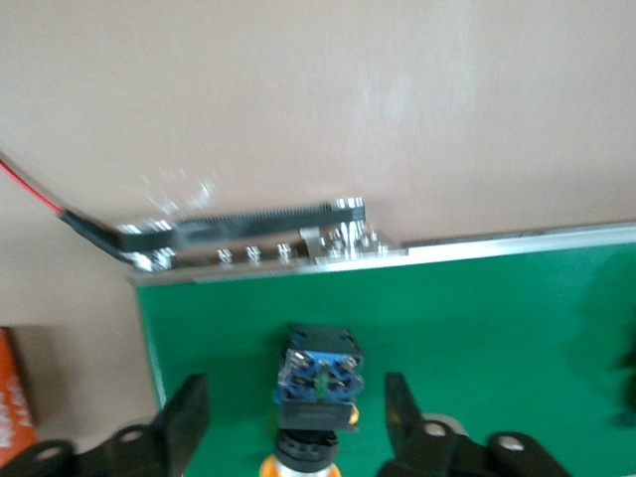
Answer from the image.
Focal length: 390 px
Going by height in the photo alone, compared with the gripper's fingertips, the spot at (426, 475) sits lower.
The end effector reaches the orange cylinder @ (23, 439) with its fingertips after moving 17.1cm left, 6.4cm down and 6.4cm forward.
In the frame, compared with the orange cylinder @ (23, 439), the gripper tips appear higher.
